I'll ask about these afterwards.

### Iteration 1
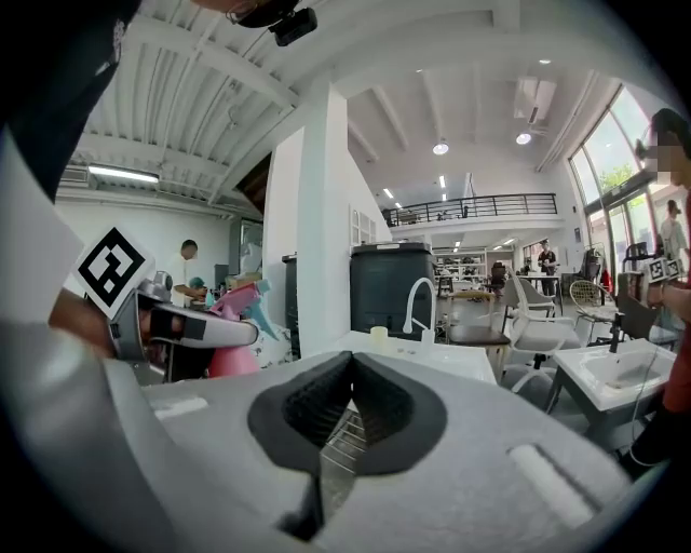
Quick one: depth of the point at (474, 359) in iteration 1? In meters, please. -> 0.52
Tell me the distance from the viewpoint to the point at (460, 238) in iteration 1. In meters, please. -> 5.04

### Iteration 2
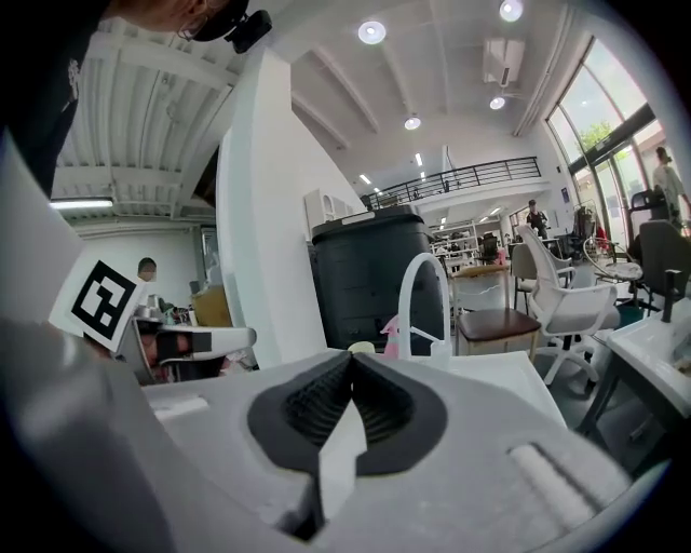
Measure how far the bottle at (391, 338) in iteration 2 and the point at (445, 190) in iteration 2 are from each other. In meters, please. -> 6.02
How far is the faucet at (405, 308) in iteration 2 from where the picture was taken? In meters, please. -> 0.23
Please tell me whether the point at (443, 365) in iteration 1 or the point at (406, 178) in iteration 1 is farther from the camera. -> point at (406, 178) in iteration 1
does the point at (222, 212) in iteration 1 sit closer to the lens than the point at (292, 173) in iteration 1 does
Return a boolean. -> false
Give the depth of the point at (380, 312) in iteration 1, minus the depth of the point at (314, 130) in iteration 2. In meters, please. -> -3.07
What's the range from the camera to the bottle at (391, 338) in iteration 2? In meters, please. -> 0.42
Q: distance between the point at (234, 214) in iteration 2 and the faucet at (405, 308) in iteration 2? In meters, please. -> 0.67
